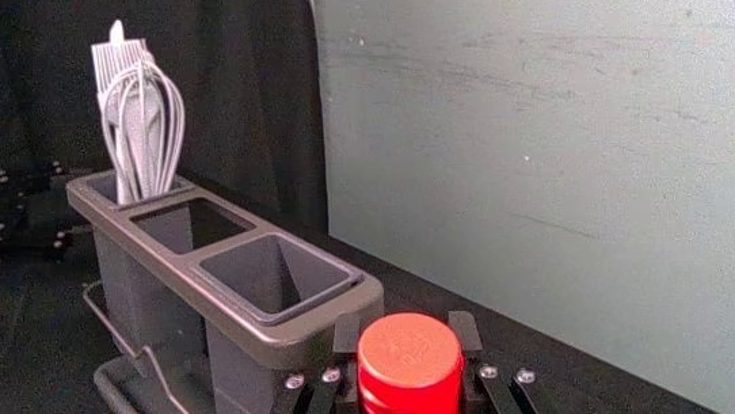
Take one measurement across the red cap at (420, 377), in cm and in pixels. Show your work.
Physical size ≈ 2.6 cm
Opposite edges: (357, 377), (463, 377)
Apparent size = 463 − 357 = 106 px
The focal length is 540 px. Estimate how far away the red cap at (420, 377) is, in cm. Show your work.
Distance from the camera = focal length × physical size ÷ apparent size = 540 × 2.6 ÷ 106 = 13.2 cm
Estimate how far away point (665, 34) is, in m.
0.593
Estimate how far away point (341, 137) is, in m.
1.004
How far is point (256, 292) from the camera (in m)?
0.270
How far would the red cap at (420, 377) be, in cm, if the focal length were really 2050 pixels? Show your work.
Distance from the camera = focal length × physical size ÷ apparent size = 2050 × 2.6 ÷ 106 = 50.3 cm
